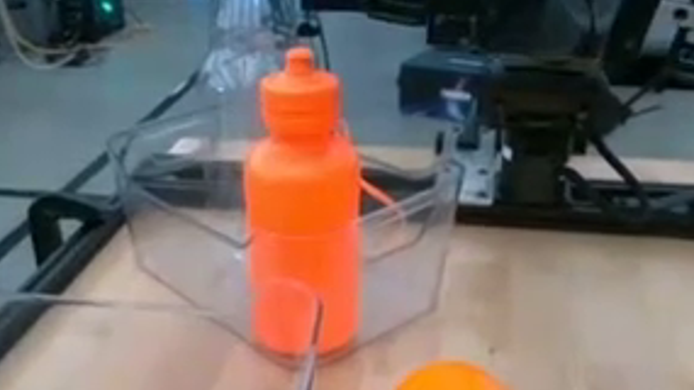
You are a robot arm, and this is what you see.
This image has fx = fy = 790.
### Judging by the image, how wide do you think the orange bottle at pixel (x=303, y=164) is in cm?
6.8 centimeters

